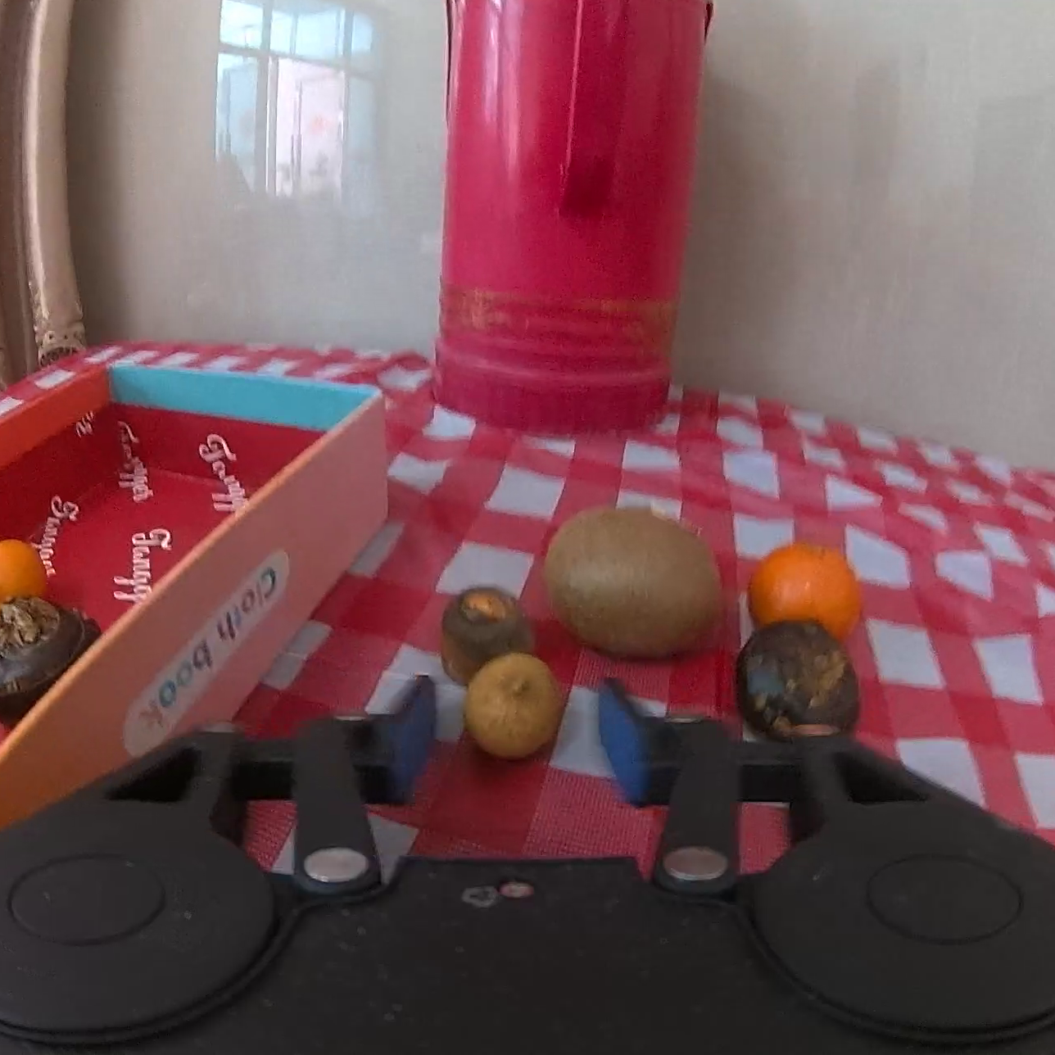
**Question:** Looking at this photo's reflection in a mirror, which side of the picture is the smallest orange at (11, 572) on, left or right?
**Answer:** Right

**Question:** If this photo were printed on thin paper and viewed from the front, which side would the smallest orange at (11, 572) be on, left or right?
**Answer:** Left

